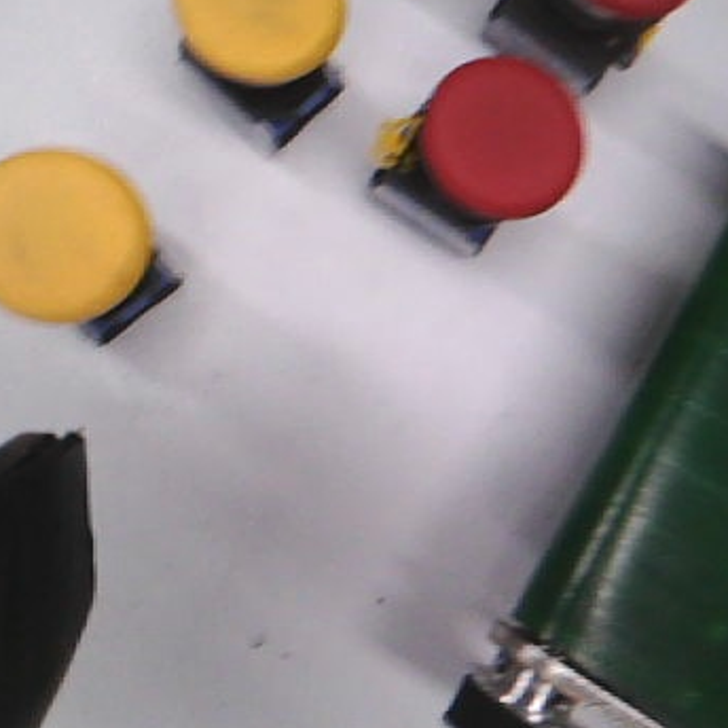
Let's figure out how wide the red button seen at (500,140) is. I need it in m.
about 0.037 m
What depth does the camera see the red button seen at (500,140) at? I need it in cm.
about 23.2 cm
